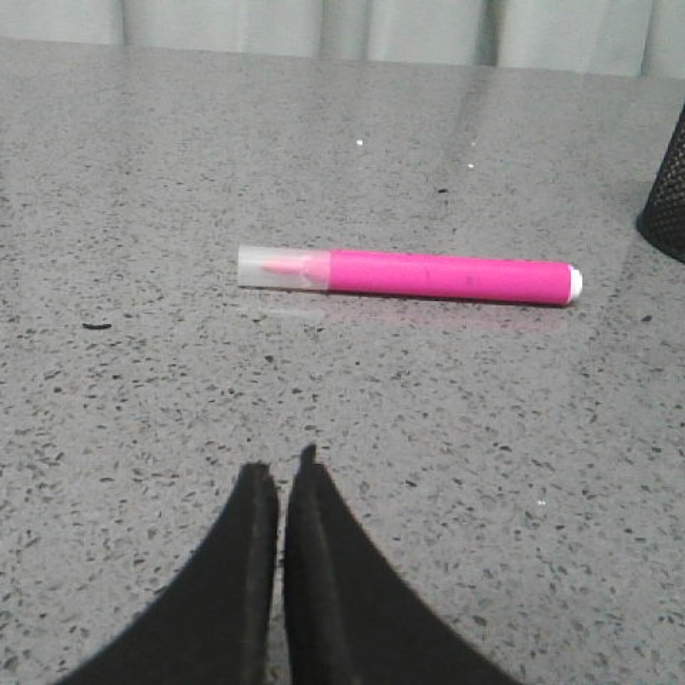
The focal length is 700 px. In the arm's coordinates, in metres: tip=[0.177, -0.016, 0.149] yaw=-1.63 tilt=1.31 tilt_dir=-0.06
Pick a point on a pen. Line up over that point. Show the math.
Pen: pixel (264, 267)
Where the gripper would land: (277, 672)
Offset right in the image ~ -0.006 m
Offset up in the image ~ 0.153 m
Image right, in the arm's axes = (cos(yaw), sin(yaw)) = (cos(-1.63), sin(-1.63)) = (-0.059, -0.998)
Image up, in the arm's axes = (-sin(yaw), cos(yaw)) = (0.998, -0.059)
Move = offset right * image right + offset up * image up = -0.006 * (-0.059, -0.998) + 0.153 * (0.998, -0.059) = (0.153, -0.003) m
Goal = tip + move = (0.177, -0.016) + (0.153, -0.003) = (0.330, -0.019) m
Distance to move = sqrt(0.153**2 + (-0.003)**2) = 0.153 m
Lined up to begin with (within 0.02 m)? 0.153 >= 0.02, so no
